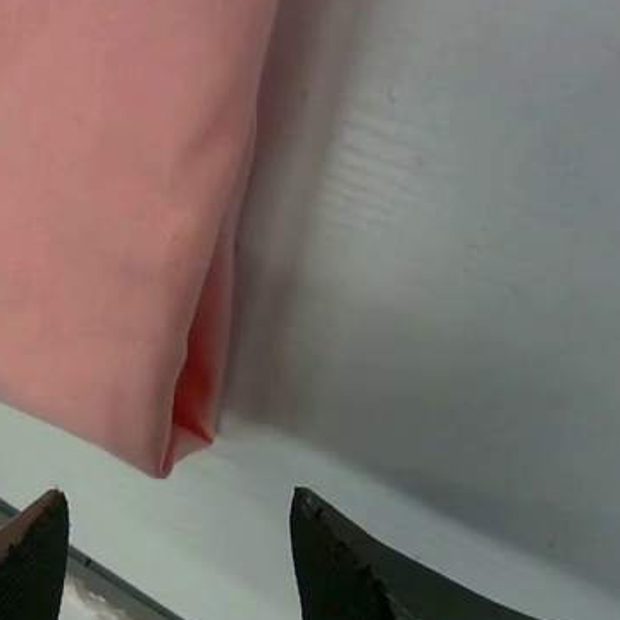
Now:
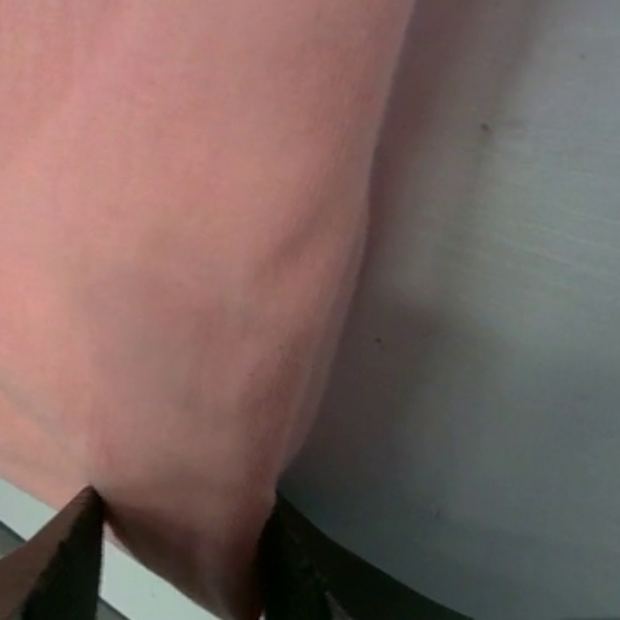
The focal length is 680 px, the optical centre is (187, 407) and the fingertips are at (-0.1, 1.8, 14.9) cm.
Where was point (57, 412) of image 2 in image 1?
[13, 297]
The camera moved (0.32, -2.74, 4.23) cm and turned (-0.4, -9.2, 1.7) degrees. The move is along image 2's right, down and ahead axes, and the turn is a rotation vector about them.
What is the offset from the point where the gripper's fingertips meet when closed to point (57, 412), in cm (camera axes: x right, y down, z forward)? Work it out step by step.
Same point in image 1: (13, 297)
Lens distortion: small
With the camera's turn undone = (13, 297) rotated by (0.4, 9.2, -1.7) degrees = (122, 299)
Parallax in y = 299 - 412 = -113 px
Pixels from centre = 299 - 407 = -108 px
Depth = (focal length * move down - pixels from centre * move ahead) / parallax = (680 * (-2.74) - (-108) * 4.23) / (-113) = (-1863.2 - (-456.84)) / (-113) = -1406.36 / (-113) = 12.4 cm
Right of the camera = (x - centre x) * depth / focal length = (57 - 187) * 12.4 / 680 = -2.4 cm
Down from the camera = (y - centre y) * depth / focal length = (412 - 407) * 12.4 / 680 = 0.1 cm
Offset = (right, down, depth) - fingertips = (-2.4, 0.1, 12.4) - (-0.1, 1.8, 14.9) = (-2.3, -1.7, -2.5) cm
Between the fingers? no
